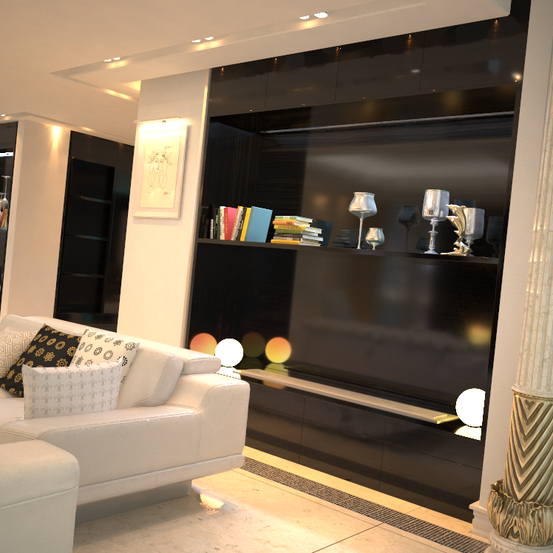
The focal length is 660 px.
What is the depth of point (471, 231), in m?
3.870
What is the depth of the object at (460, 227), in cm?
372.3
